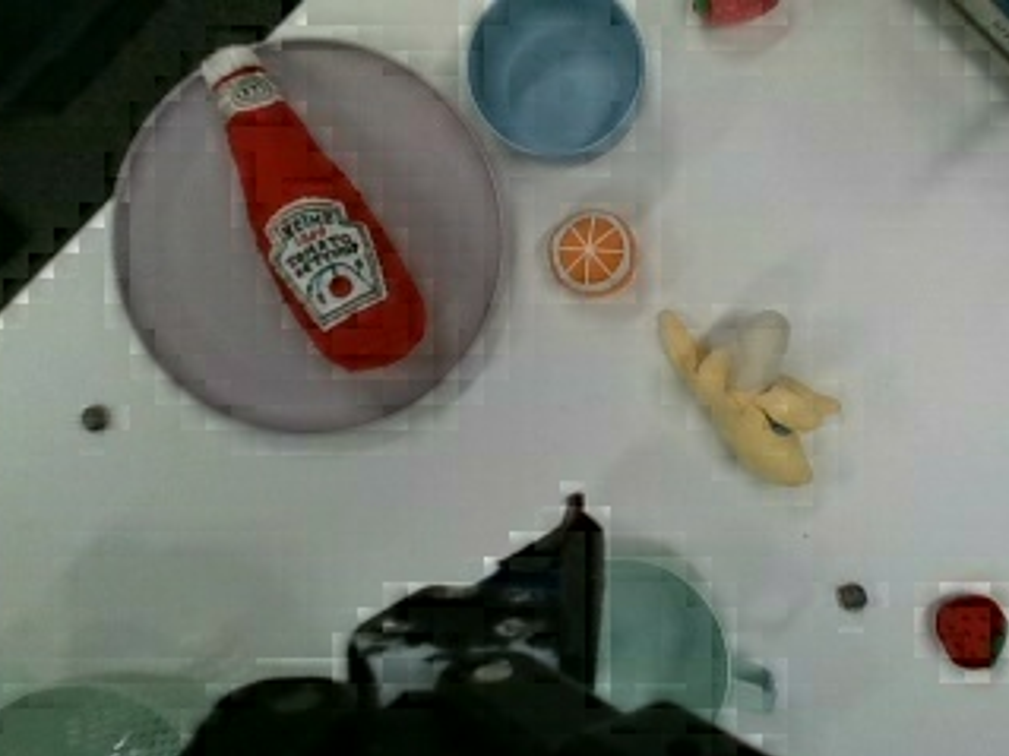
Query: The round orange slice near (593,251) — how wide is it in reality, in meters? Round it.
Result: about 0.05 m
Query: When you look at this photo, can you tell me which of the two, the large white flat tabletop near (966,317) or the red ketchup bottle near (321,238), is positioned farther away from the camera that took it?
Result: the large white flat tabletop
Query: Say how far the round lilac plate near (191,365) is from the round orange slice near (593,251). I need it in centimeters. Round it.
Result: about 25 cm
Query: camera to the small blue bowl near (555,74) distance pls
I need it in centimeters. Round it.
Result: about 60 cm
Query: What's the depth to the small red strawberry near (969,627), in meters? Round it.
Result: about 0.60 m
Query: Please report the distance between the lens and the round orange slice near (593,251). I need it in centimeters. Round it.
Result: about 60 cm
